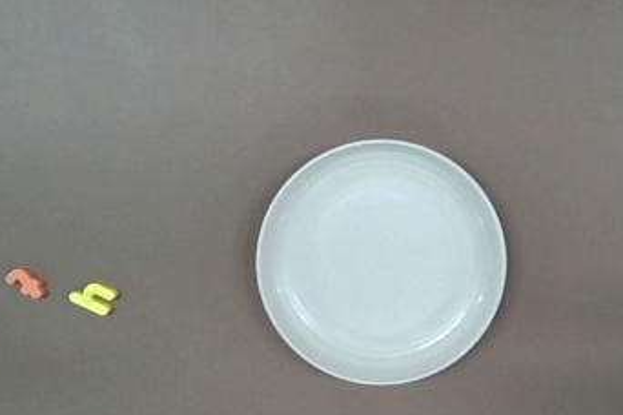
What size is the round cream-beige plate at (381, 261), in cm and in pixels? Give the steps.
Real span ≈ 20.1 cm
Edges: (255, 263), (507, 263)
Apparent span = 507 − 255 = 252 px
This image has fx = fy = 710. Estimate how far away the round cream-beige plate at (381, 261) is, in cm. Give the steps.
Distance = focal length × real span ÷ apparent span = 710 × 20.1 ÷ 252 = 56.6 cm
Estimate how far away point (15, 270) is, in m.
0.58
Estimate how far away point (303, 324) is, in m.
0.58
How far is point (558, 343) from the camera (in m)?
0.59
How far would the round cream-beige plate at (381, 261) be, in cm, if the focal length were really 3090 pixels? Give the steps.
Distance = focal length × real span ÷ apparent span = 3090 × 20.1 ÷ 252 = 246.5 cm
